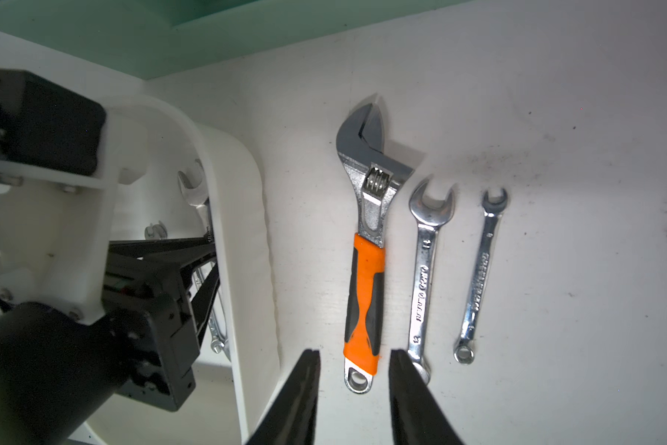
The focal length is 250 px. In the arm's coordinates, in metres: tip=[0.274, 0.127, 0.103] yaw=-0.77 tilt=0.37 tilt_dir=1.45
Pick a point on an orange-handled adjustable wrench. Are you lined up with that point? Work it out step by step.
Orange-handled adjustable wrench: pixel (367, 285)
Going straight down, the gripper lands at: (376, 277)
Offset right in the image ≈ -0.006 m
Offset up in the image ≈ -0.006 m
Image right, in the arm's axes = (cos(yaw), sin(yaw)) = (cos(-0.77), sin(-0.77)) = (0.718, -0.696)
Image up, in the arm's axes = (-sin(yaw), cos(yaw)) = (0.696, 0.718)
Move = offset right × image right + offset up × image up = -0.006 × (0.718, -0.696) + (-0.006) × (0.696, 0.718) = (-0.008, 0.000) m
Goal = tip + move = (0.274, 0.127) + (-0.008, 0.000) = (0.266, 0.127) m
Distance to move = √((-0.008)² + 0.000²) = 0.008 m
Lined up (within 0.02 m)? 0.008 < 0.02, so yes
